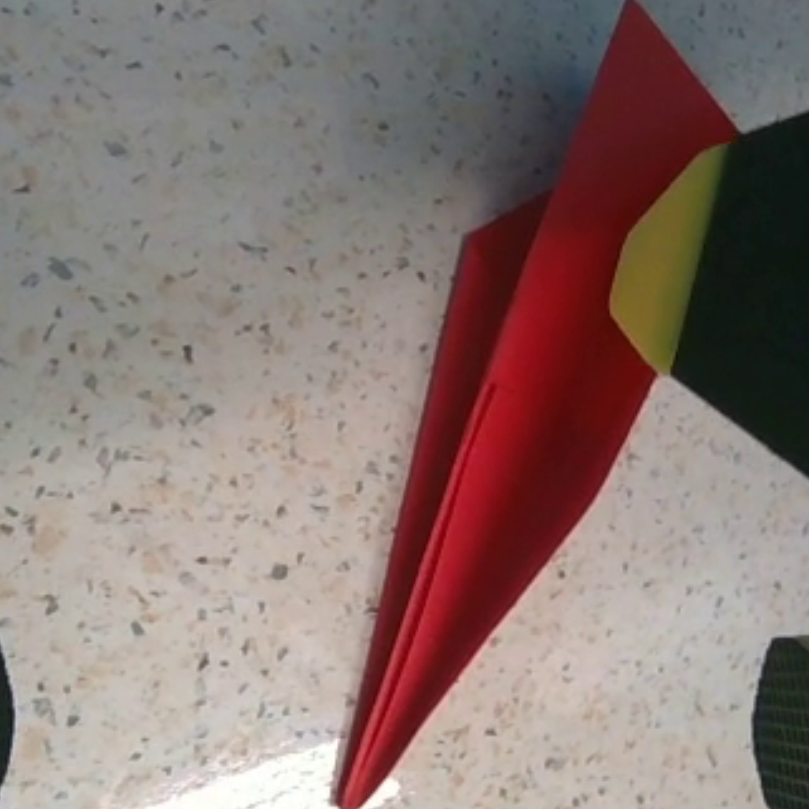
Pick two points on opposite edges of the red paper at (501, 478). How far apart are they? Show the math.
Actual size ≈ 17.1 cm
Opposite edges: (415, 735), (654, 24)
Size in pixels = √((654 - 415)² + (735 - 24)²) = 750 px
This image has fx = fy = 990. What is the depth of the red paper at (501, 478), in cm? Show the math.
Depth = focal length · actual size / size in pixels = 990 · 17.1 / 750 = 22.6 cm
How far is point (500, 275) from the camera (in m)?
0.231
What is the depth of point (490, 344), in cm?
22.5
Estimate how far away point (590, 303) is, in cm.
22.8
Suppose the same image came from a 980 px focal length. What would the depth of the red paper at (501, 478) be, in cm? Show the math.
Depth = focal length · actual size / size in pixels = 980 · 17.1 / 750 = 22.3 cm
